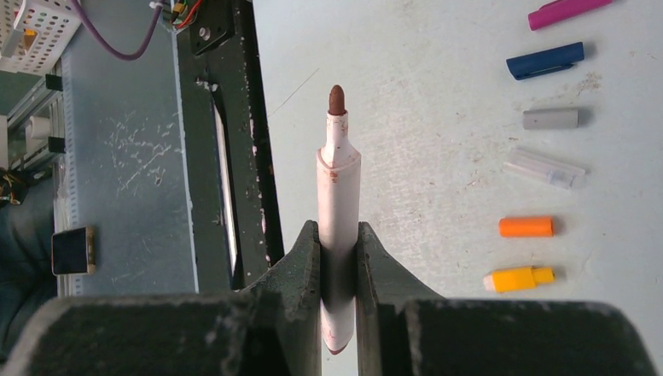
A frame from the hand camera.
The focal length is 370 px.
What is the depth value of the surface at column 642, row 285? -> 19.6 centimeters
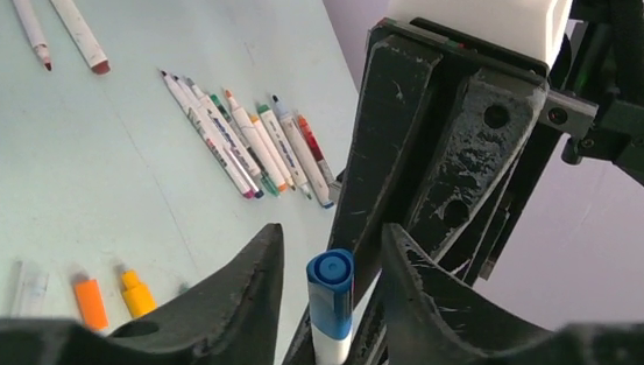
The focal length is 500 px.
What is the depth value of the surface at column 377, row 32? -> 16.5 centimeters
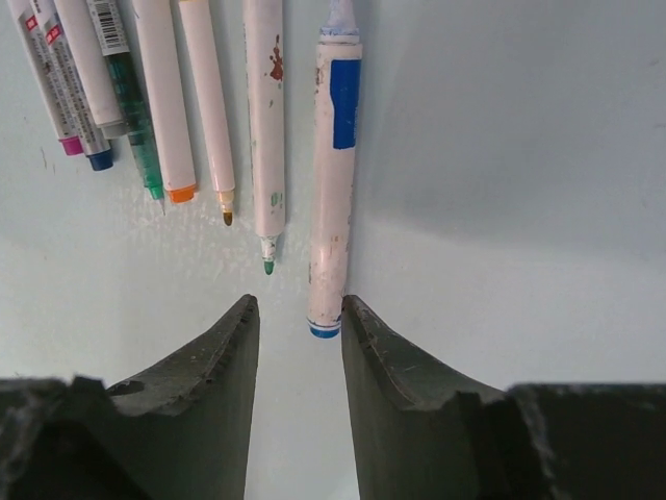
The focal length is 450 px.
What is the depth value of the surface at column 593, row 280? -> 16.6 centimeters
